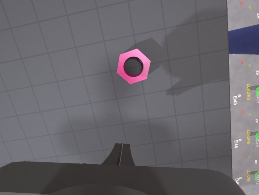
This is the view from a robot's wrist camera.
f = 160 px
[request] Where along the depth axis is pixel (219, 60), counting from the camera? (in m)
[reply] 0.175 m.
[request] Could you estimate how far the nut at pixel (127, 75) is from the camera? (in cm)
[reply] 16.9 cm.
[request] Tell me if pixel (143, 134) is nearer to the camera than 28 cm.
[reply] Yes.
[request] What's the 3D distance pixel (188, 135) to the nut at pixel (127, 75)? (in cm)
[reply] 10.9 cm.
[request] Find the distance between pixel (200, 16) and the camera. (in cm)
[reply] 16.4 cm.
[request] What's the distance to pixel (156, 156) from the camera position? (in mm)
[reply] 213 mm.
